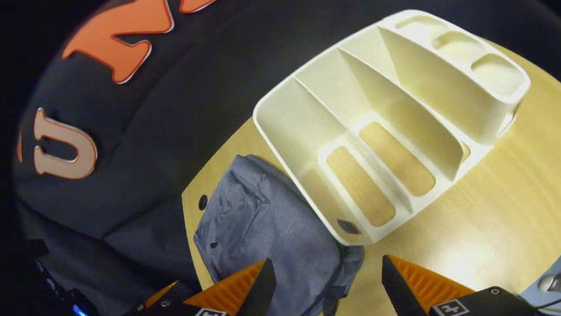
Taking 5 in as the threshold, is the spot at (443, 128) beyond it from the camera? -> yes
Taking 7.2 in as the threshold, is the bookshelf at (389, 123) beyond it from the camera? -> yes
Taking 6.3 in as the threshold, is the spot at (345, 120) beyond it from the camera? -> yes
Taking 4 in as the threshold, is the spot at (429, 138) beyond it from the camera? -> yes
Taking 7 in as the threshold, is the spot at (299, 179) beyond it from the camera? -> yes
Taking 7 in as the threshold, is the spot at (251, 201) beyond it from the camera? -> yes
